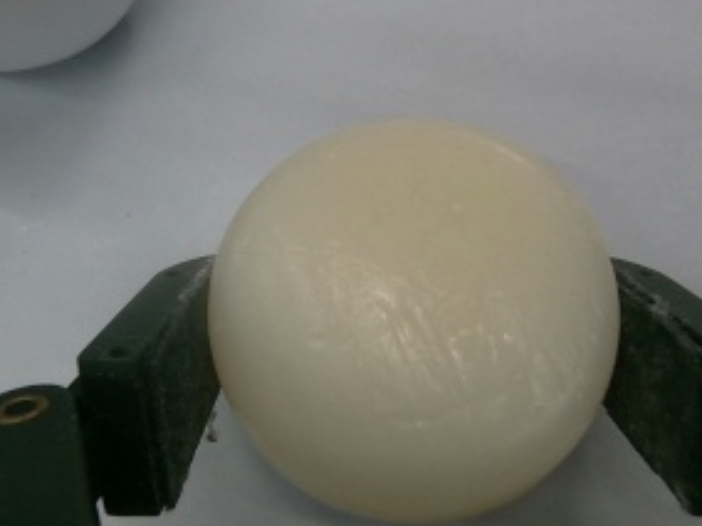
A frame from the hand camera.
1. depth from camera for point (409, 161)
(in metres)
Around 0.085 metres.
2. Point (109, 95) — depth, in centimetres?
Point (109, 95) sits about 14.5 centimetres away.
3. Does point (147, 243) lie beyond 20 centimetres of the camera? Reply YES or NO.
NO.
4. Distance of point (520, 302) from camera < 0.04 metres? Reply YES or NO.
NO.
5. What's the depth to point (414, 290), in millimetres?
Its depth is about 74 millimetres.
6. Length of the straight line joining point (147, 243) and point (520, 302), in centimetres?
The distance is about 9.0 centimetres.
